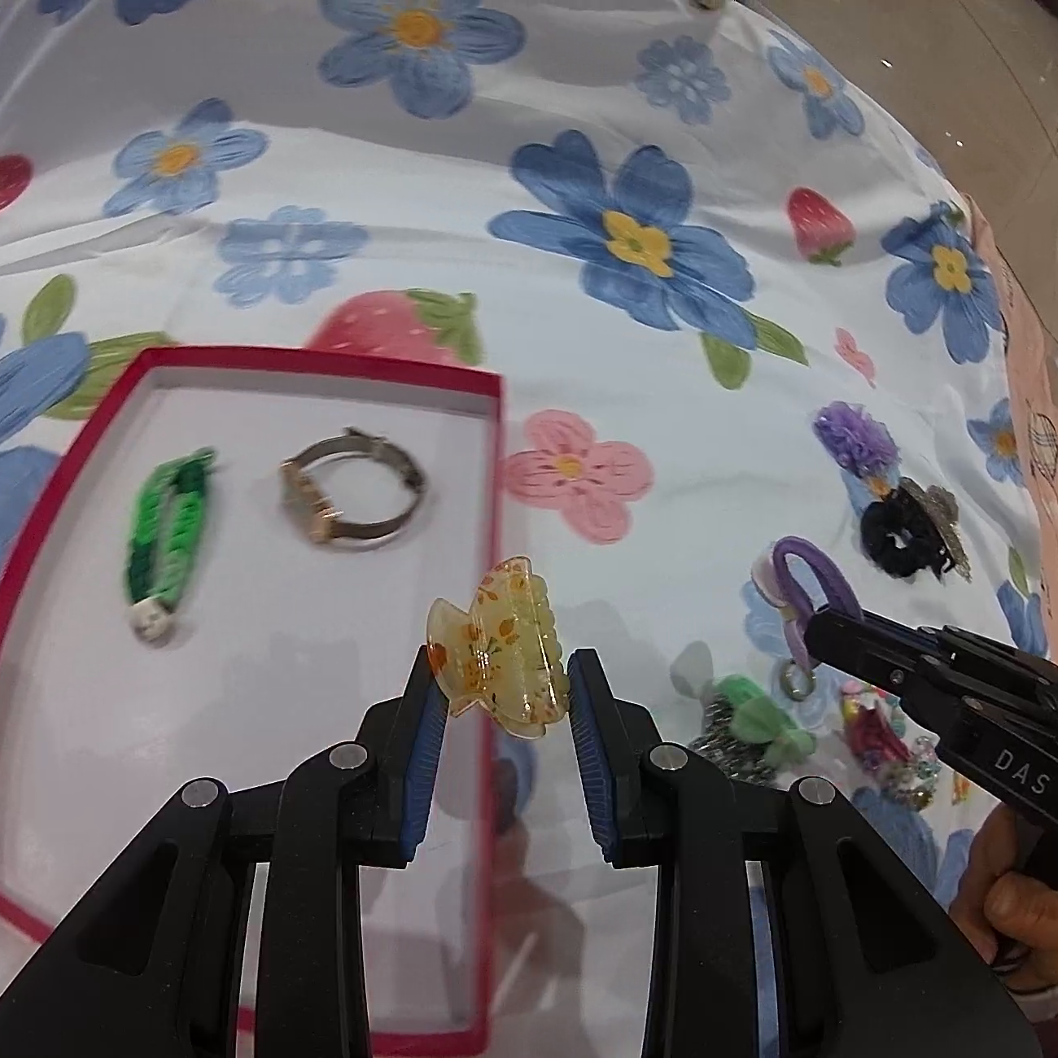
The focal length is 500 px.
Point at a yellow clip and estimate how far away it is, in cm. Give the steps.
Pixel: (496, 655)
Edge pixels: (478, 586), (516, 736)
Size in pixels = √((516 − 478)² + (736 − 586)²) = 155 px
Real size ≈ 3.7 cm
Depth = focal length × real size ÷ size in pixels = 500 × 3.7 ÷ 155 = 11.9 cm
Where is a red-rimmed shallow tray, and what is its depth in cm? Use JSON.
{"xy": [111, 754], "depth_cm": 13.0}
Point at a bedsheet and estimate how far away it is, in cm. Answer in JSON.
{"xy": [731, 295], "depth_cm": 42.7}
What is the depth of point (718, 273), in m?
0.427
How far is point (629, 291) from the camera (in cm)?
35.9
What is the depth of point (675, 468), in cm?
27.0
